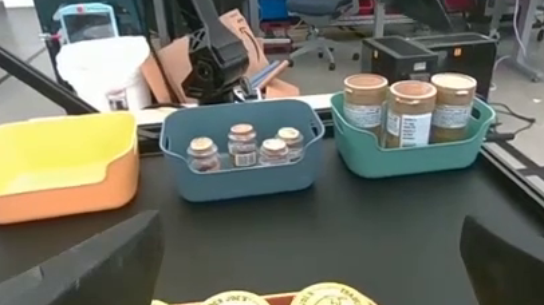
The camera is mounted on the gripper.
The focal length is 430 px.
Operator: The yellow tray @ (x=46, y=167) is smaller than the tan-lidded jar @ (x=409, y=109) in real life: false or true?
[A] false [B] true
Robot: A
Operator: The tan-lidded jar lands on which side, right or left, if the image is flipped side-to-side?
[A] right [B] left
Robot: B
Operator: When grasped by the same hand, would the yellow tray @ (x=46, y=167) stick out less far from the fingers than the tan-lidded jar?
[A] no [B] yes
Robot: A
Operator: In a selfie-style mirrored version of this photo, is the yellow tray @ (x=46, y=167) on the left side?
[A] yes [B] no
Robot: B
